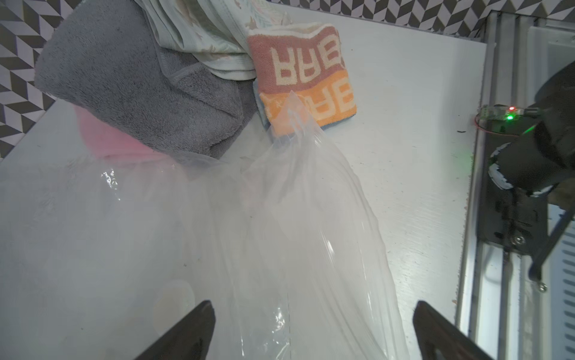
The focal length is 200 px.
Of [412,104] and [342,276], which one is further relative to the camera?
[412,104]

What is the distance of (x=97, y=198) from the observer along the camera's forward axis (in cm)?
29.6

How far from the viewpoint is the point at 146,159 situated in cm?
31.1

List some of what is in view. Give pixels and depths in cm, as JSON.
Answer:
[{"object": "plush grey terry towel", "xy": [124, 78], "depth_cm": 23.3}]

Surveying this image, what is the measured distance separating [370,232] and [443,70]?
0.941ft

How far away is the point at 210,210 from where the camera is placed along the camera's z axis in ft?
0.90

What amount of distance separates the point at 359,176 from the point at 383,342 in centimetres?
18.1

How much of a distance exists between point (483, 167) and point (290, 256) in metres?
0.28

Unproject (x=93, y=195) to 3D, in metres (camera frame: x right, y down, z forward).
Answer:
(-0.300, 0.014, 0.298)

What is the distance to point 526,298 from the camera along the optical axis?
0.712ft

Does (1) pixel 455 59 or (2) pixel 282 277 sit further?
(1) pixel 455 59

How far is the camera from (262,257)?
250mm

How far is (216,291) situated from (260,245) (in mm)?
70

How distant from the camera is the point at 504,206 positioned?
24.4 centimetres

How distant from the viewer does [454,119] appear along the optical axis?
0.987 feet

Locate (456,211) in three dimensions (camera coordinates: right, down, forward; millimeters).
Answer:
(206, 32, 257)

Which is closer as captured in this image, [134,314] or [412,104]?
[134,314]

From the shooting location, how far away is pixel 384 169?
0.28 meters
